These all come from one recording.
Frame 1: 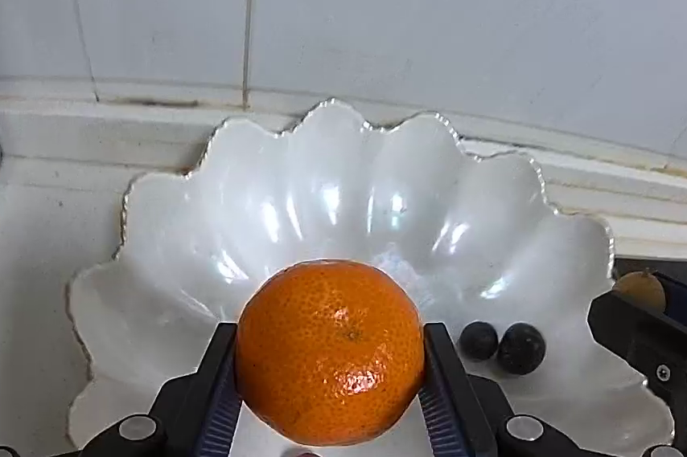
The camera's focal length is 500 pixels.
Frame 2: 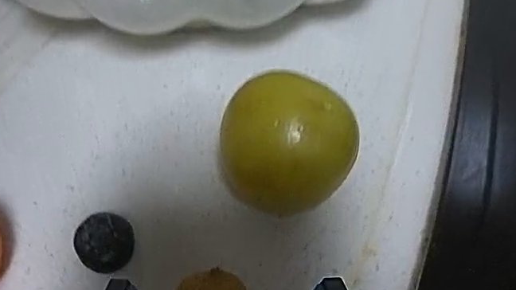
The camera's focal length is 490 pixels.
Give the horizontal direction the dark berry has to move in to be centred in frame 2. right
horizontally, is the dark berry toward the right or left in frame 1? right
